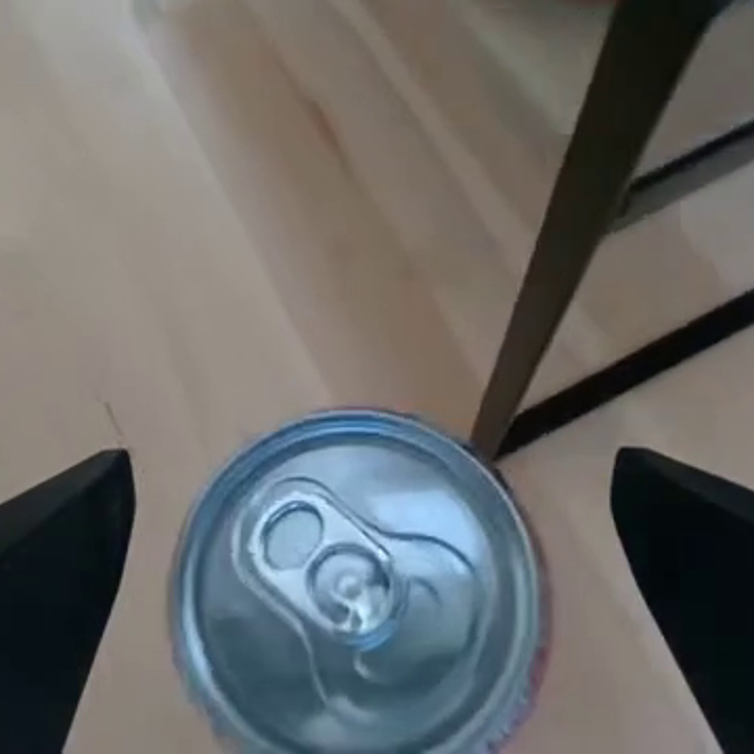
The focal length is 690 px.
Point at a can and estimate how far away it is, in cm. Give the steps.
Position in the image: (361, 621)
Edge pixels: (172, 579), (543, 583)
Size in the image = √((543 − 172)² + (583 − 579)²) = 371 px
Actual size ≈ 5.6 cm
Depth = focal length × actual size ÷ size in the image = 690 × 5.6 ÷ 371 = 10.4 cm
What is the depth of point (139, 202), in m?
0.282
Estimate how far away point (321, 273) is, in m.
0.261
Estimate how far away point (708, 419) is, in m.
0.225
